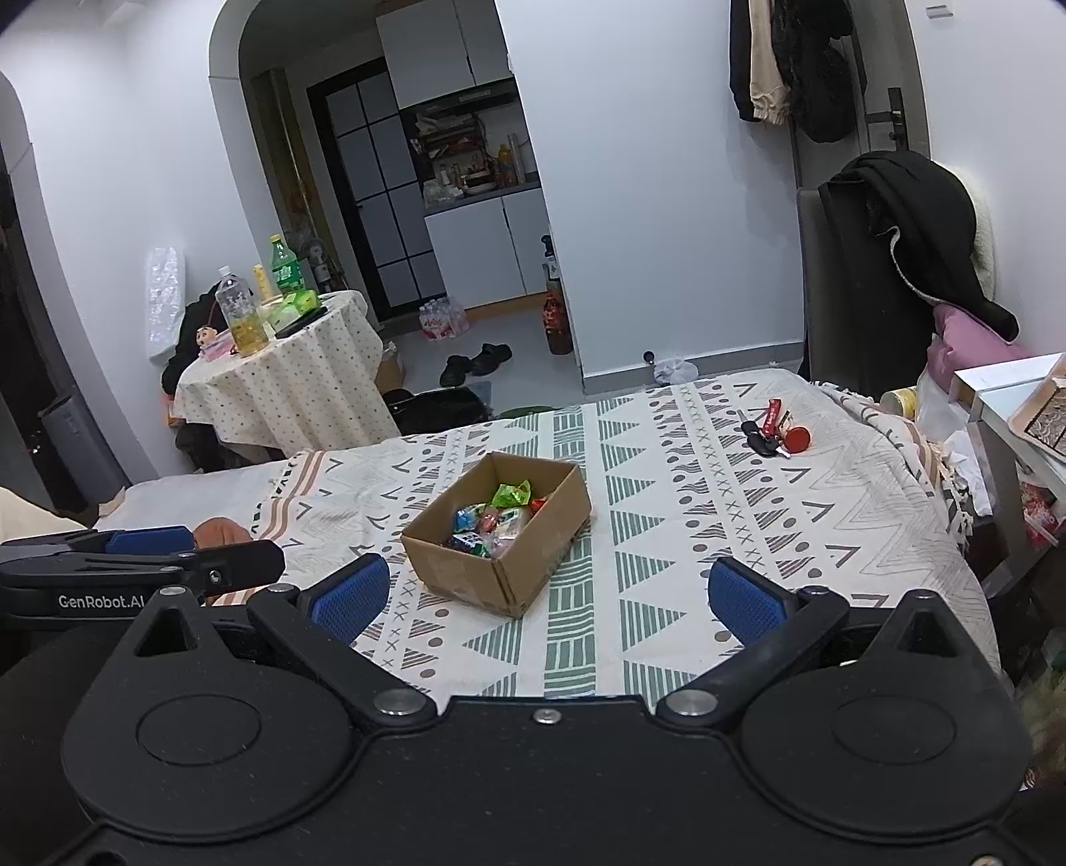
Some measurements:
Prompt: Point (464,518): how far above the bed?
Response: approximately 6.0 cm

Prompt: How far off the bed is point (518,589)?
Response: approximately 4.9 cm

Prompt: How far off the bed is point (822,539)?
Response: approximately 0.0 cm

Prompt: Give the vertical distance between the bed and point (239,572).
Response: approximately 35.5 cm

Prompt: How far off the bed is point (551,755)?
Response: approximately 40.2 cm

